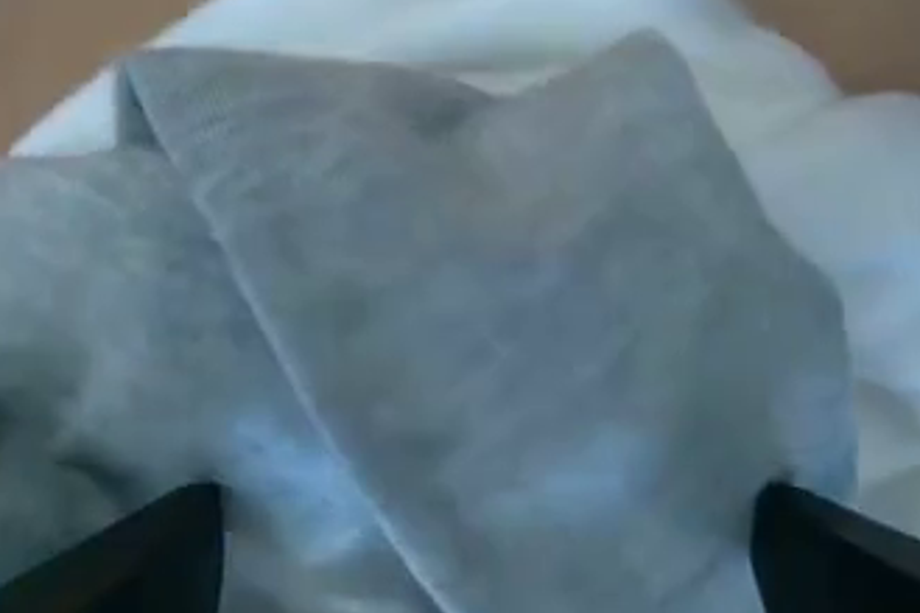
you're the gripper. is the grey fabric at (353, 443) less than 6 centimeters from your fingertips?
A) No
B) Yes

B

